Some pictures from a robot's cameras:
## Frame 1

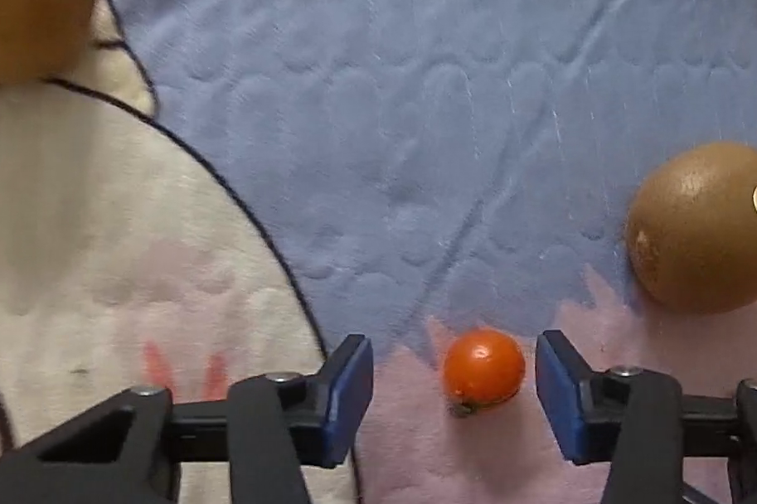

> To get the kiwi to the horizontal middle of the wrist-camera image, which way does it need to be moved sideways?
left
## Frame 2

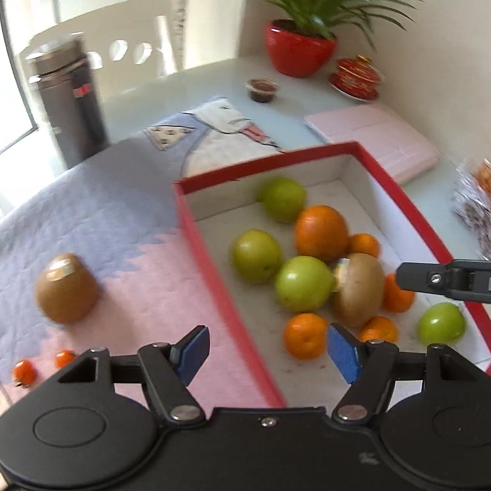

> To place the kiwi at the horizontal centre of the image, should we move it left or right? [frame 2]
left
